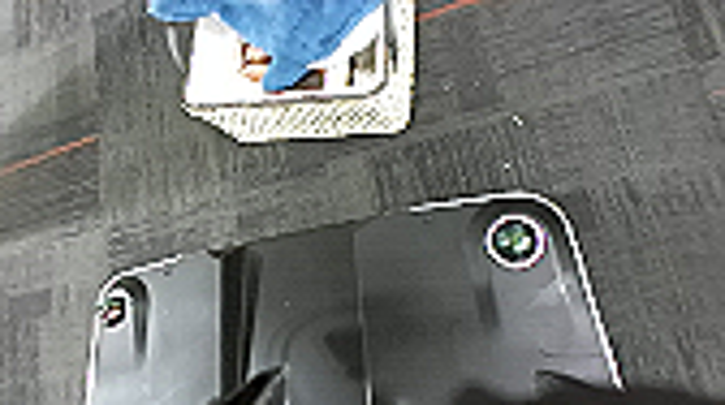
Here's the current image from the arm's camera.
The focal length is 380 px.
(1) The point at (597, 75) — depth? Reply in plain English.
Solution: Seen from the camera, the point at (597, 75) lies at a depth of 62.3 cm.
(2) Find which of the point at (53, 342) and the point at (675, 62) lies farther from the camera. Reply in plain English.
Solution: Of the pair the point at (53, 342) and the point at (675, 62), the one farther out is the point at (53, 342).
(3) Report the point-to-point distance between the point at (597, 75) and the point at (53, 342). Reply in plain English.
Solution: The distance of the point at (597, 75) from the point at (53, 342) is about 132.4 cm.
(4) The point at (261, 364) further away than the point at (684, 140)?
Solution: no
(5) How far from the camera would you say the point at (291, 170) is? Reply in plain English.
Solution: In camera coordinates, the point at (291, 170) has a depth of 78.7 cm.
(6) I'd like to know the distance between the point at (675, 62) and the point at (684, 140). Reply in plain English.
Solution: The point at (684, 140) lies at a distance from the point at (675, 62) of about 12.7 cm.
(7) Give me the range from the camera to the point at (718, 109). Reply in plain English.
Solution: Measured from the camera, the point at (718, 109) is 56.3 cm away.
